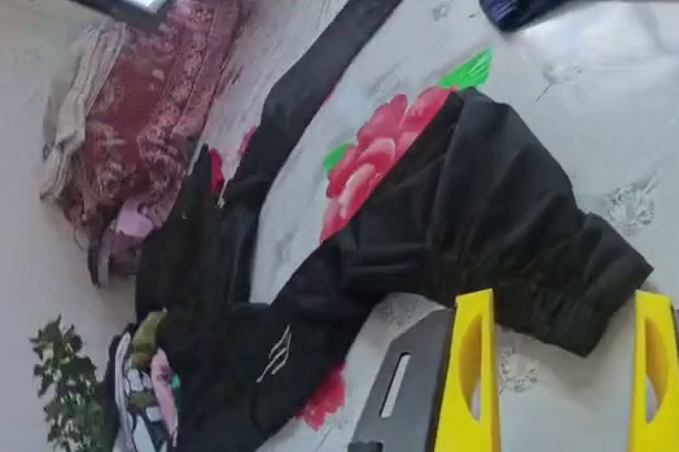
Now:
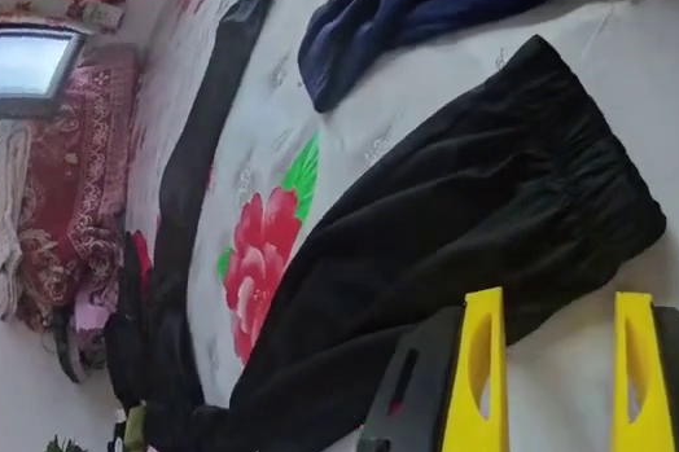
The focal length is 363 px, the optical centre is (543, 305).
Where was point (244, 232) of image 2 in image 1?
[374, 127]
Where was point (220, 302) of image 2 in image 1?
[317, 194]
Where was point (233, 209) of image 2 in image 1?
[362, 112]
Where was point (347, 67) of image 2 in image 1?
[539, 1]
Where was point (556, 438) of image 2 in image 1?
out of view
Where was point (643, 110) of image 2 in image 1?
out of view
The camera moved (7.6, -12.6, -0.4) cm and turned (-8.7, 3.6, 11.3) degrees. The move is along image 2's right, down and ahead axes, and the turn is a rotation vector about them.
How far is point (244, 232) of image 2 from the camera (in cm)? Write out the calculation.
In image 1: (374, 127)
Lens distortion: too large to triangulate
Depth by eye ≈ 31.8 cm
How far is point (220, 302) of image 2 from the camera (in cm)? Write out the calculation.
In image 1: (317, 194)
Lens distortion: too large to triangulate
Depth by eye ≈ 35.5 cm
